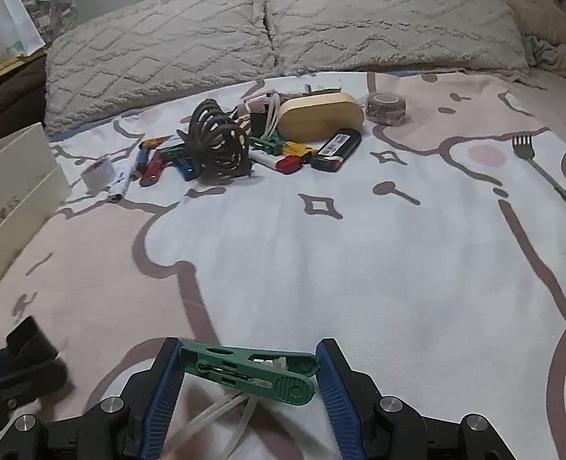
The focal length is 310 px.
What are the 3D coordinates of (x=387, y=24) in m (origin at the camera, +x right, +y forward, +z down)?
(0.242, 0.550, -0.462)

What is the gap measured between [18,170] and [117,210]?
0.530 feet

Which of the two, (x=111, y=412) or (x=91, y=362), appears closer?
(x=111, y=412)

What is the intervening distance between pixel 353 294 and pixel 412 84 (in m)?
0.367

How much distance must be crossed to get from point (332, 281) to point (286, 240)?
0.043 metres

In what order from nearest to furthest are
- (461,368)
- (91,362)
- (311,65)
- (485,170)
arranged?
(461,368), (91,362), (485,170), (311,65)

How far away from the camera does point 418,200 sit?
20.5cm

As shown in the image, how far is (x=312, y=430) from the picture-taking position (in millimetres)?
101

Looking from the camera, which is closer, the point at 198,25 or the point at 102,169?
the point at 102,169

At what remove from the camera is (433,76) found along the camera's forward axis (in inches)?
14.90

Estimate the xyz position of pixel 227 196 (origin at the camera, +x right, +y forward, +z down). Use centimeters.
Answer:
(-4.3, 24.1, -2.7)

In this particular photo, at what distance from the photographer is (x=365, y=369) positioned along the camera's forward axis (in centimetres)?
11.9

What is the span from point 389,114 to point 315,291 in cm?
24.3

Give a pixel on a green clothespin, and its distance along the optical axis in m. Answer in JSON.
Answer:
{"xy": [251, 371], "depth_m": 0.093}

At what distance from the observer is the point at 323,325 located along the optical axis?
14.0 centimetres

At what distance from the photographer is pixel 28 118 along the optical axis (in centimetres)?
60.2

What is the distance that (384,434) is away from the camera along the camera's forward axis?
6.5 centimetres

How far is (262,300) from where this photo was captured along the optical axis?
15.6 cm
